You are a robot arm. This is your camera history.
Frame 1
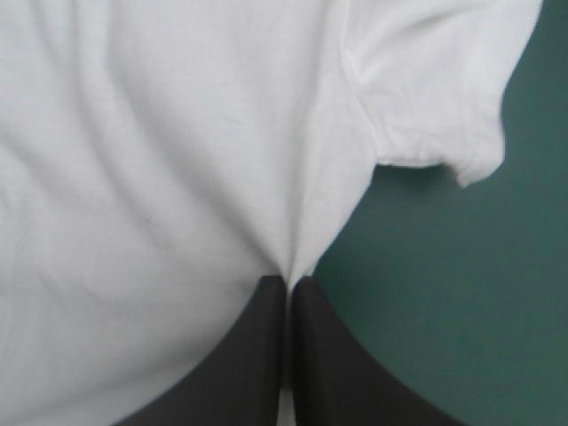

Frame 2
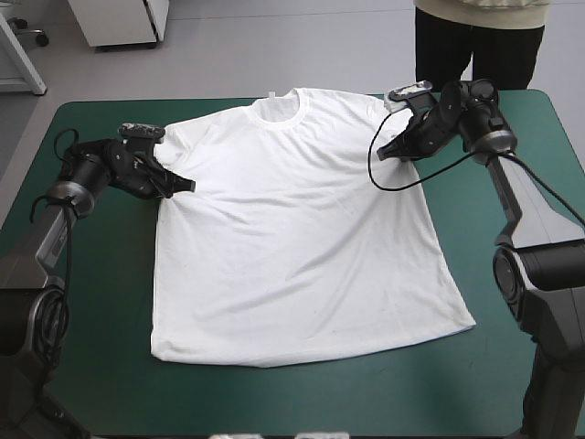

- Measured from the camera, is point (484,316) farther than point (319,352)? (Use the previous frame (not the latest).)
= yep
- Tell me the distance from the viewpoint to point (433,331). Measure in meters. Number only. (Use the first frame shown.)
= 0.221
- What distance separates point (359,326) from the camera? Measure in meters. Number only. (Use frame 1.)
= 0.222
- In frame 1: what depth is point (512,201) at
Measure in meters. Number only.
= 0.221
